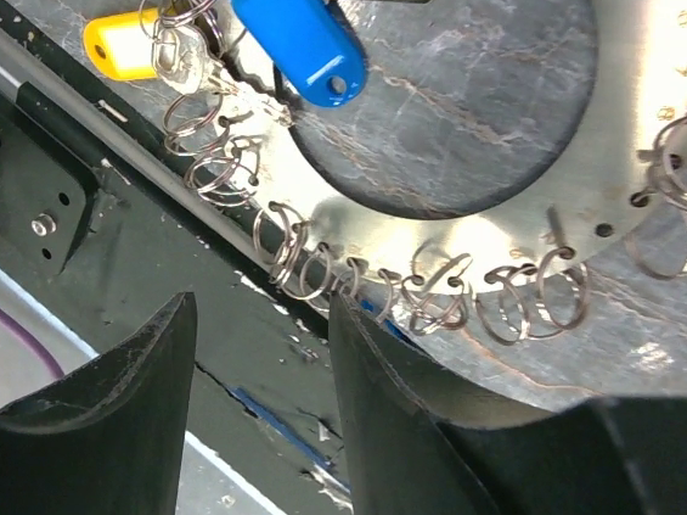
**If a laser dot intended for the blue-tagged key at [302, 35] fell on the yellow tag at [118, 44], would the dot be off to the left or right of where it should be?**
left

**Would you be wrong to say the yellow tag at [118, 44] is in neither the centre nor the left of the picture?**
yes

